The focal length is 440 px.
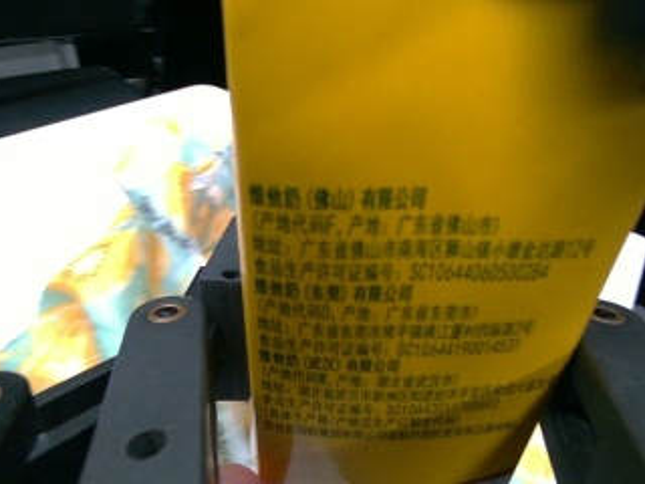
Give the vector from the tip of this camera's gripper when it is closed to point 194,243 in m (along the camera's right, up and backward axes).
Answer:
(-0.070, 0.002, -0.089)

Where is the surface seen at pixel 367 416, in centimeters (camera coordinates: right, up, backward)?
(0.7, -2.8, -7.0)

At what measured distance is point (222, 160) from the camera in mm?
302

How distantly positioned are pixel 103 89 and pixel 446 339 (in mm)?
1269

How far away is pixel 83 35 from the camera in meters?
0.92

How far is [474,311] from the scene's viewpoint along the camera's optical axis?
0.06m

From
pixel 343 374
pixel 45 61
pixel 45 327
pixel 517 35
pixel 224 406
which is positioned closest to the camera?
pixel 517 35

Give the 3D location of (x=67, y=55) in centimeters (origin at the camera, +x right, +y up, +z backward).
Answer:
(-89.8, 65.7, -154.7)

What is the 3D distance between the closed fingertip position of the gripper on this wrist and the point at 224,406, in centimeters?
9.5

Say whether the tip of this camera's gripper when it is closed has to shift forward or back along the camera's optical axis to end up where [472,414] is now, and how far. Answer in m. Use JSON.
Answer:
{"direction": "back", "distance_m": 0.041}

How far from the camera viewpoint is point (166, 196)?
0.20 meters

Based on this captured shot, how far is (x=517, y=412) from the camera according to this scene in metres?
0.07

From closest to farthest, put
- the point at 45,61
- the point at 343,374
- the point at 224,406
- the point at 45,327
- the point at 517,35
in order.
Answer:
1. the point at 517,35
2. the point at 343,374
3. the point at 224,406
4. the point at 45,327
5. the point at 45,61

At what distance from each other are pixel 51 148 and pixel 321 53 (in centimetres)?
48.0

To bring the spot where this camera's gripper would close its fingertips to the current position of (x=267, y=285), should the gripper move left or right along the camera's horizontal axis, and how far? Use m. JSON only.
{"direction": "left", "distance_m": 0.019}

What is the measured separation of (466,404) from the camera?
2.70 inches

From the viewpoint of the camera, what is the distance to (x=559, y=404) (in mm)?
74

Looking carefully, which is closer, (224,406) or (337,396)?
(337,396)

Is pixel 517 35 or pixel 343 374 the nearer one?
pixel 517 35

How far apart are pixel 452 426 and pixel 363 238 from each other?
3.9cm

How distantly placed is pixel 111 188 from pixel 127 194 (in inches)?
7.91

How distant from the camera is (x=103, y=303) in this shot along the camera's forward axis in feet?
0.58

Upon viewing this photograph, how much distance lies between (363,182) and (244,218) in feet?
0.05

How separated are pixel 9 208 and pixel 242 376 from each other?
0.36 m

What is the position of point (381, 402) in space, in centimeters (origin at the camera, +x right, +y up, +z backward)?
(0.9, -2.5, -6.8)

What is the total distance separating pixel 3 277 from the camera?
294 millimetres
